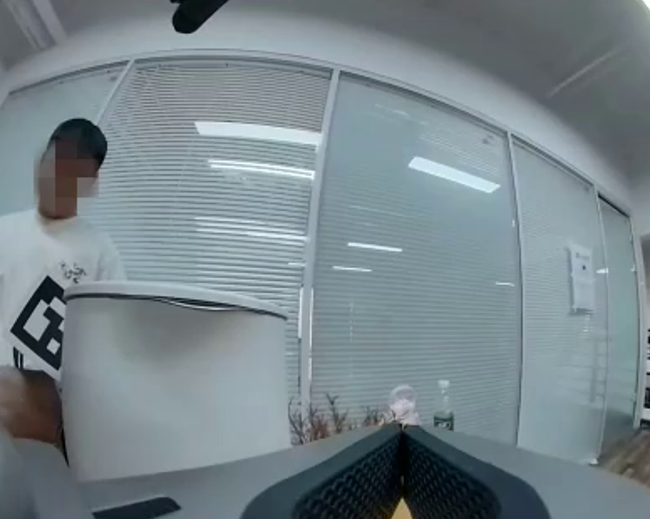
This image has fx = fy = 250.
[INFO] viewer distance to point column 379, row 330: 91.9 centimeters
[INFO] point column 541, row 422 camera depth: 86.5 centimeters
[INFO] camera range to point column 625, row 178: 139.6 centimeters
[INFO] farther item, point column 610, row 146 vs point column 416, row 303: point column 610, row 146
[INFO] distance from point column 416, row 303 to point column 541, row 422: 107.4 centimeters
